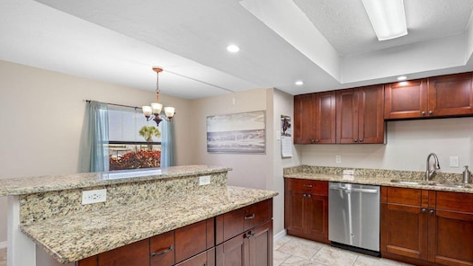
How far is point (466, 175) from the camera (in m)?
2.83
